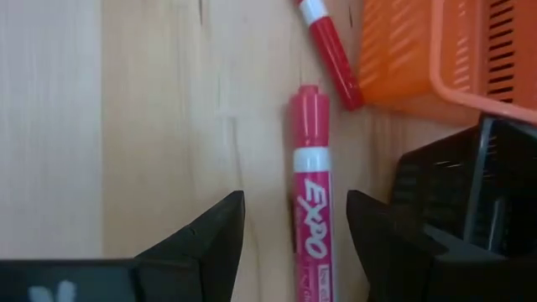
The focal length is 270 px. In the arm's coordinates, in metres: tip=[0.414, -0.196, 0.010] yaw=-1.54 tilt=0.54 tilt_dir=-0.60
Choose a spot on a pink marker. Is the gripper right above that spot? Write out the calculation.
Pink marker: pixel (312, 209)
Spot straight below the gripper: (278, 194)
Gap right in the picture ≈ 0.010 m
Gap up in the picture ≈ -0.005 m
Picture right, in the arm's axes = (cos(yaw), sin(yaw)) = (cos(-1.54), sin(-1.54)) = (0.031, -1.000)
Picture up, in the arm's axes = (-sin(yaw), cos(yaw)) = (1.000, 0.031)
Move = gap right × picture right + gap up × picture up = 0.010 × (0.031, -1.000) + (-0.005) × (1.000, 0.031) = (-0.005, -0.010) m
Goal = tip + move = (0.414, -0.196) + (-0.005, -0.010) = (0.409, -0.206) m
Length of the move = √((-0.005)² + (-0.010)²) = 0.011 m
Lined up (within 0.02 m)? 0.011 < 0.02, so yes
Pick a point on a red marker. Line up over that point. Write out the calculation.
Red marker: pixel (331, 50)
Spot straight below the gripper: (278, 194)
Gap right in the picture ≈ 0.024 m
Gap up in the picture ≈ 0.068 m
Picture right, in the arm's axes = (cos(yaw), sin(yaw)) = (cos(-1.54), sin(-1.54)) = (0.031, -1.000)
Picture up, in the arm's axes = (-sin(yaw), cos(yaw)) = (1.000, 0.031)
Move = gap right × picture right + gap up × picture up = 0.024 × (0.031, -1.000) + 0.068 × (1.000, 0.031) = (0.069, -0.022) m
Goal = tip + move = (0.414, -0.196) + (0.069, -0.022) = (0.483, -0.218) m
Length of the move = √(0.069² + (-0.022)²) = 0.072 m
Lined up before moving (within 0.02 m)? 0.072 ≥ 0.02, so no
